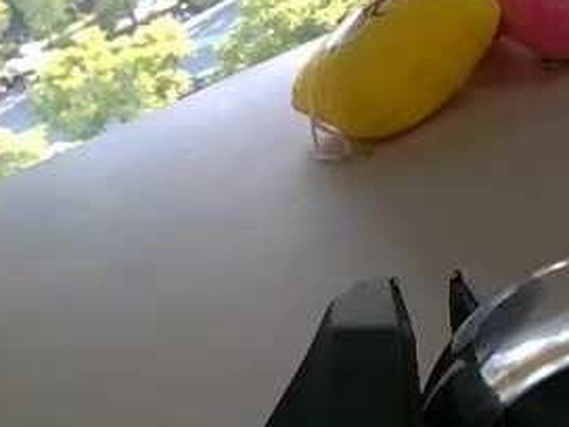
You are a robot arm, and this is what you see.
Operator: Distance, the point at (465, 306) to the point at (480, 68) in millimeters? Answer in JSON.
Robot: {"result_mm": 347}
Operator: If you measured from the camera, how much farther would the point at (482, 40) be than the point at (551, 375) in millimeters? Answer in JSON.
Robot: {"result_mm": 293}
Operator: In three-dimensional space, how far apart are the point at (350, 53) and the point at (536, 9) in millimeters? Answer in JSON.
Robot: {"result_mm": 86}
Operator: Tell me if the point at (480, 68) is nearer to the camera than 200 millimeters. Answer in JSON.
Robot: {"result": false}
